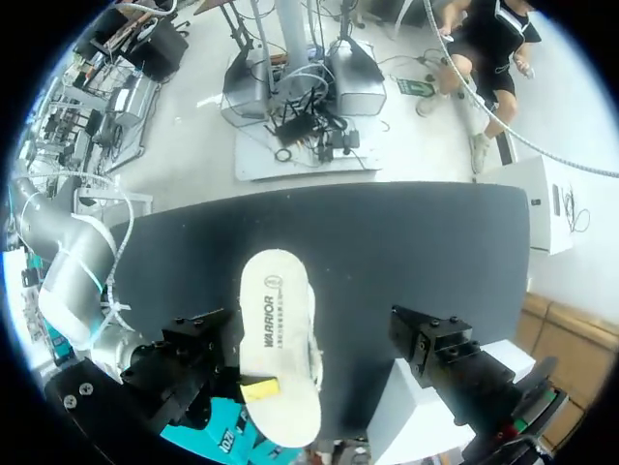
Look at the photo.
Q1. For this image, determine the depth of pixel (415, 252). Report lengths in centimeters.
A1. 33

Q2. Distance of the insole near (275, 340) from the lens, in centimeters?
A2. 18

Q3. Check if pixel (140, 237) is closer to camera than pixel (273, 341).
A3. no

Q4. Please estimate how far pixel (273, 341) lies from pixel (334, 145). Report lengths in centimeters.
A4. 94

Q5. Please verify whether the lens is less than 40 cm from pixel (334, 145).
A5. no

